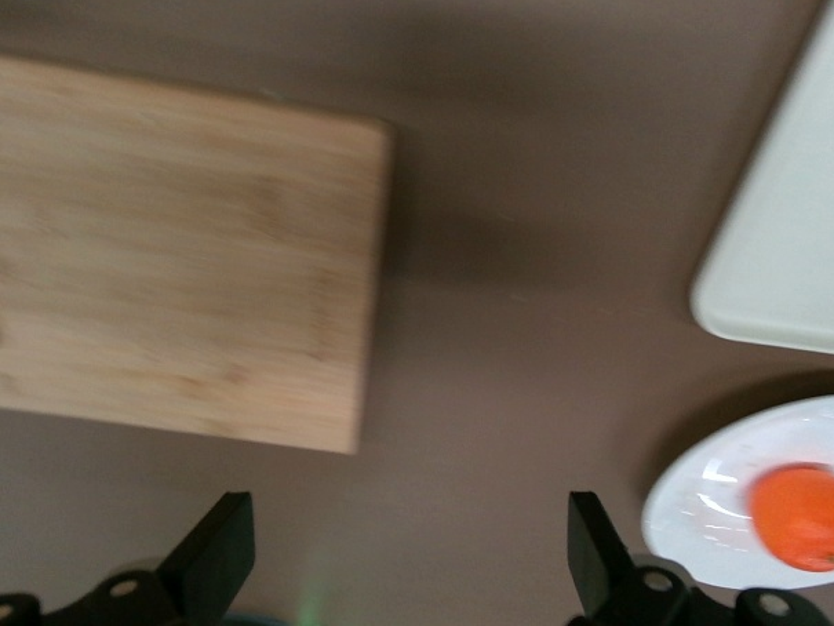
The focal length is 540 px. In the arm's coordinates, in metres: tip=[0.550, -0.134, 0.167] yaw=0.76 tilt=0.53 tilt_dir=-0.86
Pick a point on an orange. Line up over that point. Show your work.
Orange: at (809, 521)
Where the gripper would land: (433, 237)
Gap right in the picture ≈ 0.253 m
Gap up in the picture ≈ -0.194 m
Picture right, in the arm's axes = (cos(yaw), sin(yaw)) = (cos(0.76), sin(0.76)) = (0.725, 0.689)
Picture up, in the arm's axes = (-sin(yaw), cos(yaw)) = (-0.689, 0.725)
Move = gap right · picture right + gap up · picture up = 0.253 · (0.725, 0.689) + (-0.194) · (-0.689, 0.725) = (0.317, 0.034) m
Goal = tip + move = (0.550, -0.134) + (0.317, 0.034) = (0.867, -0.100) m
Distance to move = √(0.317² + 0.034²) = 0.319 m
Already lined up (within 0.02 m)? 0.319 ≥ 0.02, so no
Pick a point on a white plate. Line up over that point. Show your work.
White plate: at (696, 519)
Where the gripper would land: (433, 237)
Gap right in the picture ≈ 0.203 m
Gap up in the picture ≈ -0.248 m
Picture right, in the arm's axes = (cos(yaw), sin(yaw)) = (cos(0.76), sin(0.76)) = (0.725, 0.689)
Picture up, in the arm's axes = (-sin(yaw), cos(yaw)) = (-0.689, 0.725)
Move = gap right · picture right + gap up · picture up = 0.203 · (0.725, 0.689) + (-0.248) · (-0.689, 0.725) = (0.318, -0.040) m
Goal = tip + move = (0.550, -0.134) + (0.318, -0.040) = (0.868, -0.174) m
Distance to move = √(0.318² + (-0.040)²) = 0.321 m
Already lined up (within 0.02 m)? 0.321 ≥ 0.02, so no
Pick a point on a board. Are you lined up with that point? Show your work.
Board: at (190, 233)
Where the gripper would land: (433, 237)
Gap right in the picture ≈ -0.132 m
Gap up in the picture ≈ 0.009 m
Picture right, in the arm's axes = (cos(yaw), sin(yaw)) = (cos(0.76), sin(0.76)) = (0.725, 0.689)
Picture up, in the arm's axes = (-sin(yaw), cos(yaw)) = (-0.689, 0.725)
Move = gap right · picture right + gap up · picture up = -0.132 · (0.725, 0.689) + 0.009 · (-0.689, 0.725) = (-0.102, -0.084) m
Goal = tip + move = (0.550, -0.134) + (-0.102, -0.084) = (0.448, -0.218) m
Distance to move = √((-0.102)² + (-0.084)²) = 0.132 m
Lined up (within 0.02 m)? 0.132 ≥ 0.02, so no
